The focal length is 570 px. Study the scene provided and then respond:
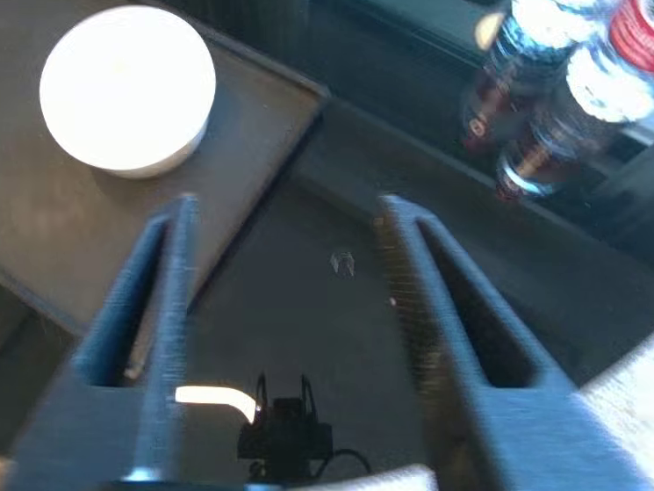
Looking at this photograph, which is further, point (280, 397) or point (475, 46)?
point (475, 46)

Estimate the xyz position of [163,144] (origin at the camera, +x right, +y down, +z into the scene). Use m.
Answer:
(-0.118, -0.072, 0.393)

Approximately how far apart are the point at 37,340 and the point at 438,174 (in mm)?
307

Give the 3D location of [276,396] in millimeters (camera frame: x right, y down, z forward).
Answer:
(-34, 98, 368)

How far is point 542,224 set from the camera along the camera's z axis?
417mm

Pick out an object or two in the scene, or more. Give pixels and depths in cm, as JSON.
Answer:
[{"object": "dish", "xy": [128, 91], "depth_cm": 41.3}]

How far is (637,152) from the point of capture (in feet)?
1.441

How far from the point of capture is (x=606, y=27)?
0.392 m

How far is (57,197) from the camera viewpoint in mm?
390

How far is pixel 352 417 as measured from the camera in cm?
36.8

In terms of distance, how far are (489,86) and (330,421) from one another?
0.901 ft

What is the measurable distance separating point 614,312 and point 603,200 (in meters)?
0.079

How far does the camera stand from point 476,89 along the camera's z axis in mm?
447

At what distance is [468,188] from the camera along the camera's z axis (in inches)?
16.59

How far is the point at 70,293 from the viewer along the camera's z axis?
372 mm

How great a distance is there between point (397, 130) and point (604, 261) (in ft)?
0.547
